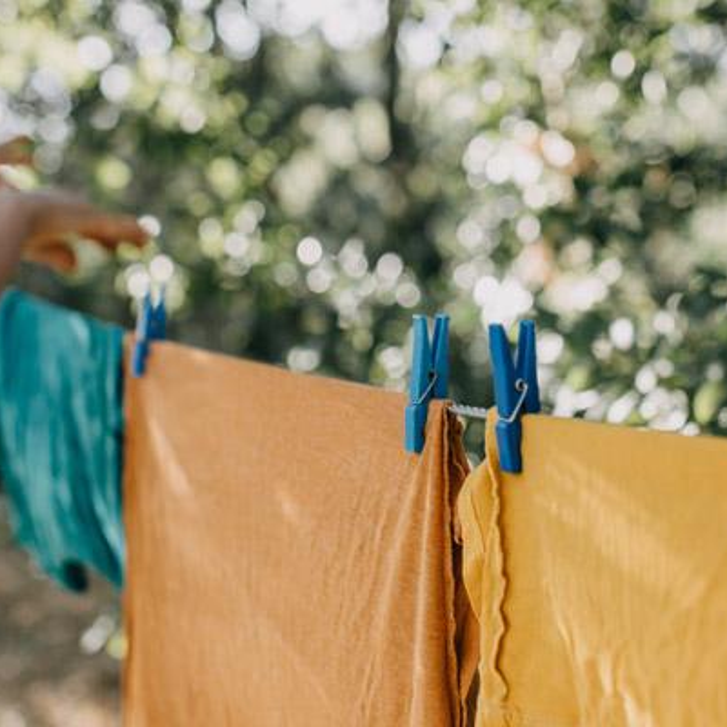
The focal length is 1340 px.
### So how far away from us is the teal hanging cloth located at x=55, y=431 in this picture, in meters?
That's 1.148 meters.

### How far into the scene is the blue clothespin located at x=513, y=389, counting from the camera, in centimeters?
Somewhere near 64.5 centimeters.

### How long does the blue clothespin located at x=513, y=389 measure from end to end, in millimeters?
Somewhere around 72 millimeters.

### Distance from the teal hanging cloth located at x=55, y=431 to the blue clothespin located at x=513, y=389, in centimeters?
59.6 centimeters or so.

